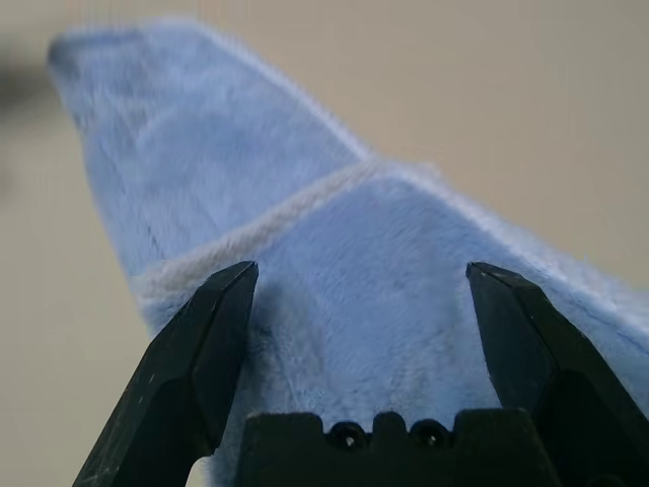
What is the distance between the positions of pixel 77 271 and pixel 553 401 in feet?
0.596

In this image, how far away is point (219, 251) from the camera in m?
0.152

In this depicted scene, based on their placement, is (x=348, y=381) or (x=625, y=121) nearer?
(x=348, y=381)

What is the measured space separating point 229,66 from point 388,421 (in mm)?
229

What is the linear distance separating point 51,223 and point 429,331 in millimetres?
182

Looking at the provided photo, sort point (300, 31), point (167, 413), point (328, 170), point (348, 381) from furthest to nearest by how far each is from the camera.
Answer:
point (300, 31), point (328, 170), point (348, 381), point (167, 413)

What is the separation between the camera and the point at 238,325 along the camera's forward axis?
0.108 metres

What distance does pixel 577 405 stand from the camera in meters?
0.075

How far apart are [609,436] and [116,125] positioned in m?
0.236

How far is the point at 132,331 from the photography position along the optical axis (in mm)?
155

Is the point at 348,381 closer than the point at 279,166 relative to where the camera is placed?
Yes

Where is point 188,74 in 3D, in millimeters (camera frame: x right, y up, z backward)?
(-78, 100, -236)

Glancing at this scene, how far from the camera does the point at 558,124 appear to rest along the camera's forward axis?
19.2cm

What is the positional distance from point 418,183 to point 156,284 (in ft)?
0.355

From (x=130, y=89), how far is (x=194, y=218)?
0.368 ft

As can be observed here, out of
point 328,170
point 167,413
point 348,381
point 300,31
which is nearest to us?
point 167,413

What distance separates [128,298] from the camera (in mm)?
163

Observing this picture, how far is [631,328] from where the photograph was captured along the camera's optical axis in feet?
0.425

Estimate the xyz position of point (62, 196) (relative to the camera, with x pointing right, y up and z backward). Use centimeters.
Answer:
(-13.2, 2.4, -20.3)

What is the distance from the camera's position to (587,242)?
0.155 meters

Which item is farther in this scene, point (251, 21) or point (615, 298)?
point (251, 21)

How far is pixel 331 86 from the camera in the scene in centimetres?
22.5

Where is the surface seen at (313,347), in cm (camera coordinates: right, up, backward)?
(-0.2, -3.3, -12.7)
